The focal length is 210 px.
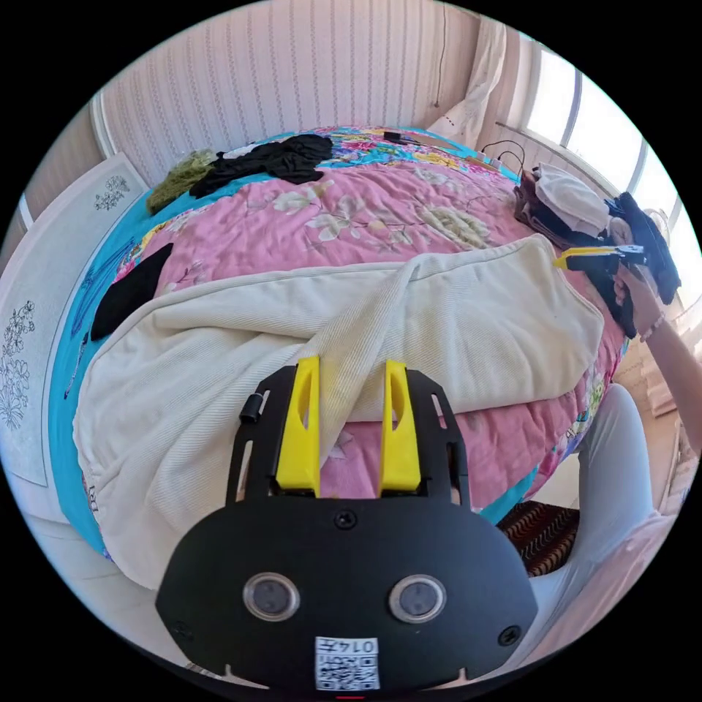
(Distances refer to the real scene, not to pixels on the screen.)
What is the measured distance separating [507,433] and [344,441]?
204mm

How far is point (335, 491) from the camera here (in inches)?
7.23

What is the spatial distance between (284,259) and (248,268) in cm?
6.2

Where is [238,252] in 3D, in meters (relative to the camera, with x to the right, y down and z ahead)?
(-0.215, -0.193, 0.313)

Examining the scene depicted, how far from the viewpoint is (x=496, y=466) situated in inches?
7.75

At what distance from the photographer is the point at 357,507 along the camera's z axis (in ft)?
0.161

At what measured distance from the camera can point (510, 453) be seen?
20.0 cm

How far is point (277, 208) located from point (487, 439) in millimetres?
566

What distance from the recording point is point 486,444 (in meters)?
0.203

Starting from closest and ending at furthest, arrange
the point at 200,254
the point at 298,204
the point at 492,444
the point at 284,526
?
1. the point at 284,526
2. the point at 492,444
3. the point at 200,254
4. the point at 298,204

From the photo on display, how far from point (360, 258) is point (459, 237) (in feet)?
0.768

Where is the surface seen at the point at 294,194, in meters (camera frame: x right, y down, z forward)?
(-0.146, -0.392, 0.391)

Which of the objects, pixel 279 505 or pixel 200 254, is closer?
pixel 279 505

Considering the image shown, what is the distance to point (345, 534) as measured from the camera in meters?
0.042

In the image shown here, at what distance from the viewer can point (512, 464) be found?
0.649 feet

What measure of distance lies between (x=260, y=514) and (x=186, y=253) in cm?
50.3

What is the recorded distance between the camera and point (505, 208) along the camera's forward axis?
43.2 centimetres

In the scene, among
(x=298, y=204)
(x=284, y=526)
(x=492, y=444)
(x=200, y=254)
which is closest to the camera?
(x=284, y=526)

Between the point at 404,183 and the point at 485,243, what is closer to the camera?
the point at 485,243

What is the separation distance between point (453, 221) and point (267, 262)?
405 millimetres

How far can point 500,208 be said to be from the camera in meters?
0.427

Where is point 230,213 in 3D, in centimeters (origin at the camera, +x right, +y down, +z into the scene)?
(-30.4, -35.4, 37.3)
